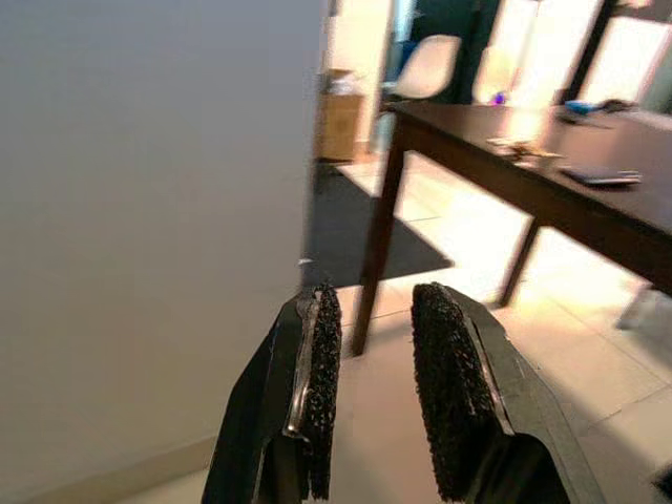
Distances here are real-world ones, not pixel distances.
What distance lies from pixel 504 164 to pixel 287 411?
0.721 m

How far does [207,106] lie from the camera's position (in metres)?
0.529

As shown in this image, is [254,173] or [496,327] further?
[254,173]

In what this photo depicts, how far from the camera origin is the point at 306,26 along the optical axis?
0.531 metres

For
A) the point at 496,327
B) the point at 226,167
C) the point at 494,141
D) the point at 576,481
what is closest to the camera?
the point at 576,481

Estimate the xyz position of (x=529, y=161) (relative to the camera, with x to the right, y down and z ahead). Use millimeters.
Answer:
(326, -150, 707)

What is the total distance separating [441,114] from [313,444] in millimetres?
898

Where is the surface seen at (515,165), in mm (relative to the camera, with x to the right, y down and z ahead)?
(293, -139, 686)

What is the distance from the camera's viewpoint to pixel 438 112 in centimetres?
89.3

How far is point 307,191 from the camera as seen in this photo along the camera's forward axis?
0.659 m

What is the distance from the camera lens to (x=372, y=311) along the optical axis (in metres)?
1.123

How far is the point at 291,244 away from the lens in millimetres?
695

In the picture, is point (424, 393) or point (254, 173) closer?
point (424, 393)

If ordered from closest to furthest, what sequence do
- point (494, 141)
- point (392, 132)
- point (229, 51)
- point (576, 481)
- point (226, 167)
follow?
point (576, 481) → point (229, 51) → point (226, 167) → point (494, 141) → point (392, 132)

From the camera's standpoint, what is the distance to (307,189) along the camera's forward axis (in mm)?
657

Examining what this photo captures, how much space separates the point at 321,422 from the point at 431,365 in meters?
0.028

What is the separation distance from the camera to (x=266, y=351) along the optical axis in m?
0.082

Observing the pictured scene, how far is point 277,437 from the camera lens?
0.065m

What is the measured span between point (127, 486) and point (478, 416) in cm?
97.3

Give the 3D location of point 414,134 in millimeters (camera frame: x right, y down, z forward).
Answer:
(158, -235, 858)

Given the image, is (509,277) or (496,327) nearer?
(496,327)

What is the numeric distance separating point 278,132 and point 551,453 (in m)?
0.571

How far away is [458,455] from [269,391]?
0.035 metres
